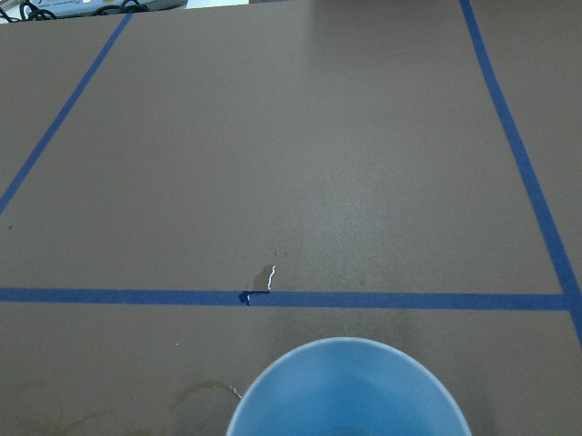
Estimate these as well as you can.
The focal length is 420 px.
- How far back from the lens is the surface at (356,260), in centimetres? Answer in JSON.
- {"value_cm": 28.0}
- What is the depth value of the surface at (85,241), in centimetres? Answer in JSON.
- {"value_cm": 31.0}
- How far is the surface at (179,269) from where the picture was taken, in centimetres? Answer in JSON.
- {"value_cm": 28.7}
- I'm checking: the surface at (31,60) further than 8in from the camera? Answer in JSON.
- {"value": true}
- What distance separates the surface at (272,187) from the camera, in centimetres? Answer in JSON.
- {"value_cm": 32.7}
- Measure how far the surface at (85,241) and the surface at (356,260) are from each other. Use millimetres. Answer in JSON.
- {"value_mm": 198}
